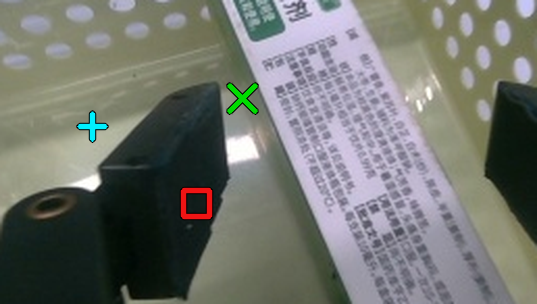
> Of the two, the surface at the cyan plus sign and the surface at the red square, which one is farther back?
The surface at the cyan plus sign
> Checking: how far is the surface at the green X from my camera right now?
19.6 cm
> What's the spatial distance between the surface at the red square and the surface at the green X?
11.2 cm
